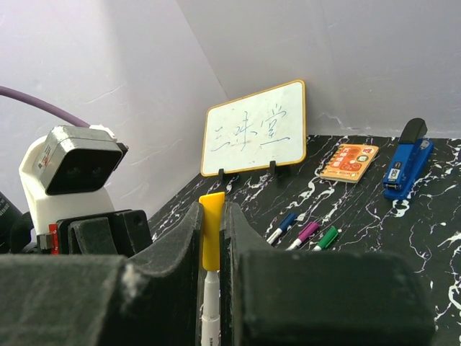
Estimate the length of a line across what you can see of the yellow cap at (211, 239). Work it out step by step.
Physical span ≈ 3.9 cm
Edges: (211, 194), (211, 270)
Apparent span = 270 - 194 = 76 px
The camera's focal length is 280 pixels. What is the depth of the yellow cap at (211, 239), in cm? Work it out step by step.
Depth = focal length × physical span / apparent span = 280 × 3.9 / 76 = 14.4 cm
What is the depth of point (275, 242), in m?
0.494
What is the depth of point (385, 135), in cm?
58.8
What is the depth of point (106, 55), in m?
0.696
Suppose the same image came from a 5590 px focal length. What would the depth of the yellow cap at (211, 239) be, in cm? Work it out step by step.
Depth = focal length × physical span / apparent span = 5590 × 3.9 / 76 = 286.9 cm
